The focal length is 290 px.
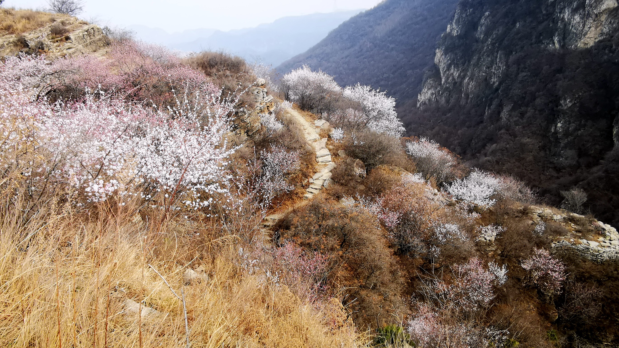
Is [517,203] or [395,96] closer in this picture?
[517,203]

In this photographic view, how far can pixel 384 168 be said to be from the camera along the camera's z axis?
51.0ft

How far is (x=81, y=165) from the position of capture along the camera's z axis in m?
4.94

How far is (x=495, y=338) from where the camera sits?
8669 mm

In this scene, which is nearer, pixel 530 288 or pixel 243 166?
pixel 243 166

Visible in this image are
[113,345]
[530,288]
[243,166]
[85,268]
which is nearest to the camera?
[113,345]

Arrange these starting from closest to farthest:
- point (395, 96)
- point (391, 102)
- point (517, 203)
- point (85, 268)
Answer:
point (85, 268), point (517, 203), point (391, 102), point (395, 96)

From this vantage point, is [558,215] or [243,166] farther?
[558,215]

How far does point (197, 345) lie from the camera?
1.97m

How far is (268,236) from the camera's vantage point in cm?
968

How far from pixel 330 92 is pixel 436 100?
49.5 metres

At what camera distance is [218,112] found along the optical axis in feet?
32.6

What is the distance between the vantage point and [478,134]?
50.6m

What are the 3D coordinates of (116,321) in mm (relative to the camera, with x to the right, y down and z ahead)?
(-1298, 986, 1833)

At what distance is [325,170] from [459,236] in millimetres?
6183

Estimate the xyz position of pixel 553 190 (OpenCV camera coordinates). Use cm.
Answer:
(2789, 195, 3698)

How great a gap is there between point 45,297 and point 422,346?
11.9 ft

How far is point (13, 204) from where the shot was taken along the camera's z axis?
2.69 meters

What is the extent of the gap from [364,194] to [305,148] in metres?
3.71

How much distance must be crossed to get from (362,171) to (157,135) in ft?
32.2

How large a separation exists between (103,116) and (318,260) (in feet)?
22.0

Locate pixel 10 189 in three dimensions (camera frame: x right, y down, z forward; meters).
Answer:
(-2.87, 0.14, 2.54)

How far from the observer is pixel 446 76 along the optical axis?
66.6 meters
